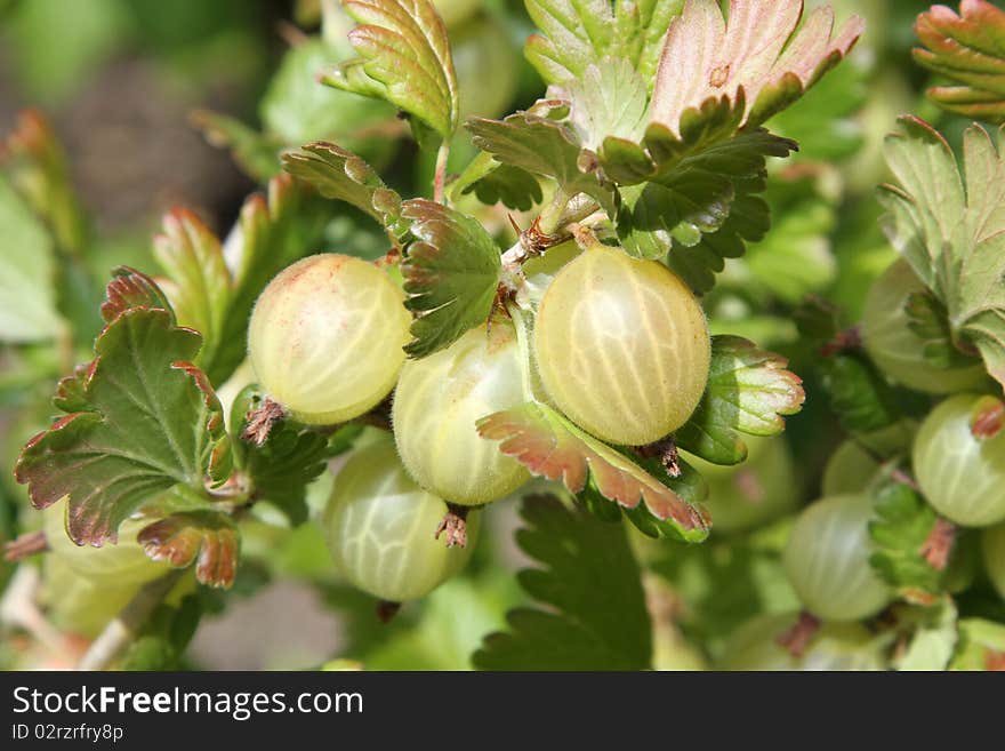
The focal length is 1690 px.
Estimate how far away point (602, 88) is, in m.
0.155
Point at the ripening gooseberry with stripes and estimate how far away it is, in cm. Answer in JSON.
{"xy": [622, 346], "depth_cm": 15.2}
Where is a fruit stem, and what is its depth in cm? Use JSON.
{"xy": [127, 623], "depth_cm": 18.9}
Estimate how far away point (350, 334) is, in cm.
16.0
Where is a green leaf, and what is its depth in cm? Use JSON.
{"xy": [129, 418], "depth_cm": 16.8}
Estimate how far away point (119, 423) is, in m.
0.167
